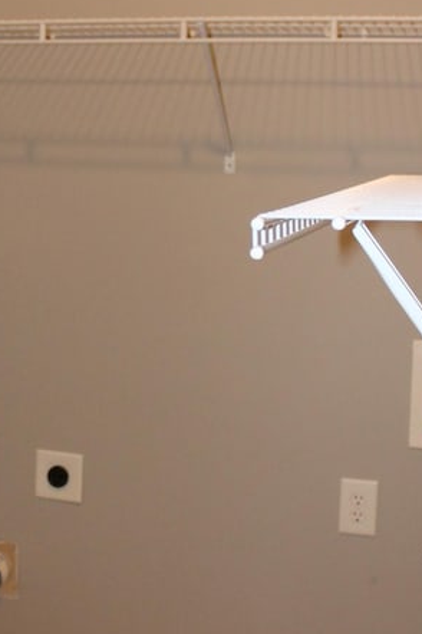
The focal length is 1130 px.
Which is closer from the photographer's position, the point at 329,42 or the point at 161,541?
the point at 329,42

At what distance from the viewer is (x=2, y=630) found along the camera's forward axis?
8.35 ft

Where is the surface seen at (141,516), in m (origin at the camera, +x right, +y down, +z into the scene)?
(-0.15, 0.42, 2.43)

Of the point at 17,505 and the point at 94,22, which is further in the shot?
the point at 17,505

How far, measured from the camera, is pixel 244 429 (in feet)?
7.73

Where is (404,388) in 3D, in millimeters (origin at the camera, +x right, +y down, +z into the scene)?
(375, 138, 2275)

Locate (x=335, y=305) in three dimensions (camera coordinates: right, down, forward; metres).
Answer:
(0.24, -0.02, 2.28)

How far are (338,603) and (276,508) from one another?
0.73 ft

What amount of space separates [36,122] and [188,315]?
52 centimetres

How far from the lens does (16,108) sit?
237 cm

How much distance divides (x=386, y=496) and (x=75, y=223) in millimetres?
837

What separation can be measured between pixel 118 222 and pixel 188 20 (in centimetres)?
53

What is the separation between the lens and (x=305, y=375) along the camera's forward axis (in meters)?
2.32

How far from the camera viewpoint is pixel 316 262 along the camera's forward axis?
2.28m

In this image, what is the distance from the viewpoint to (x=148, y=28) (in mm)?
2255

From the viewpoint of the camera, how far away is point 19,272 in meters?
2.41

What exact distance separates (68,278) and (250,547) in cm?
67

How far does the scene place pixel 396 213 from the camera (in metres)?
0.99

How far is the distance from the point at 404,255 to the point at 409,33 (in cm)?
42

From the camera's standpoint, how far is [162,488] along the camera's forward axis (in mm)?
2410
